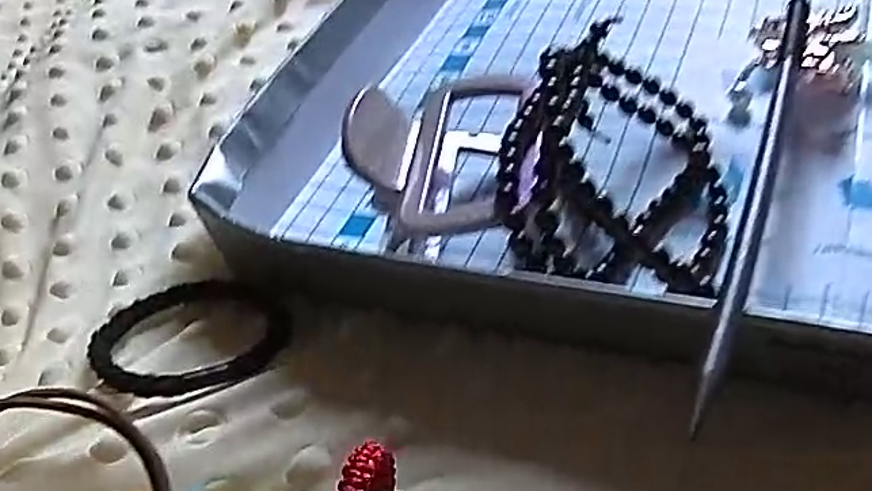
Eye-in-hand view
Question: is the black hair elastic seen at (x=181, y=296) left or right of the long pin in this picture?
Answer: left

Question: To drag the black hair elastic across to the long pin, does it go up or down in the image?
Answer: up

